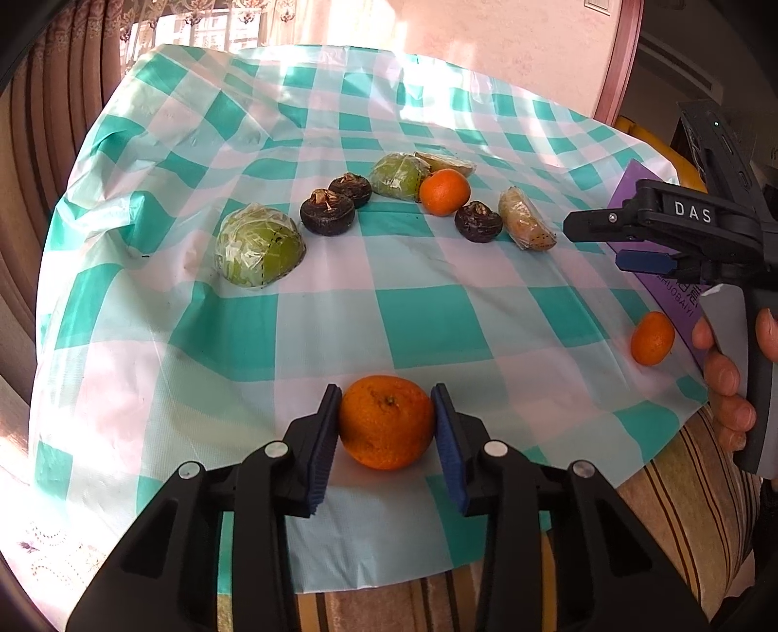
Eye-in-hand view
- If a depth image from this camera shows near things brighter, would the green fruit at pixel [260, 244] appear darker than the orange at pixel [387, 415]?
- Yes.
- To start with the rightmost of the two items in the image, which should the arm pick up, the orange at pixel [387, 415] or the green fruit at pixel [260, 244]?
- The orange.
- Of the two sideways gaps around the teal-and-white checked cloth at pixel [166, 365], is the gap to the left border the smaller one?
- Yes.
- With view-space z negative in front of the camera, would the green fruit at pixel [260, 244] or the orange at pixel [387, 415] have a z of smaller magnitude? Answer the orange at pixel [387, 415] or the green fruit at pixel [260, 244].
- The orange.
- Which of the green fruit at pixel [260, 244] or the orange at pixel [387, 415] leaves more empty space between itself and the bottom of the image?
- The green fruit.
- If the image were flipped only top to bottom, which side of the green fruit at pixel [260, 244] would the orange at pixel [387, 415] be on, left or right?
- Right.
